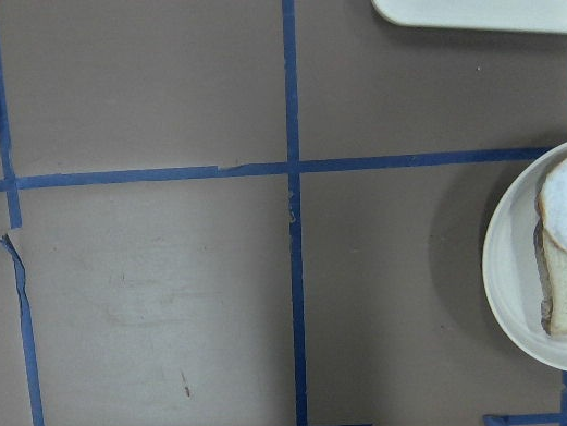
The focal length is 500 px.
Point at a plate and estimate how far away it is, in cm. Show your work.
Position in the image: (510, 272)
Edges: (531, 165), (531, 354)
Size in pixels = 354 − 165 = 189 px
Real size ≈ 15.7 cm
Distance from the camera = focal length × real size ÷ size in pixels = 500 × 15.7 ÷ 189 = 41.5 cm
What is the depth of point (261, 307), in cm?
44.5
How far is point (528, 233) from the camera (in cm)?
42.6
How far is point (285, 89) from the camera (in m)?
0.416
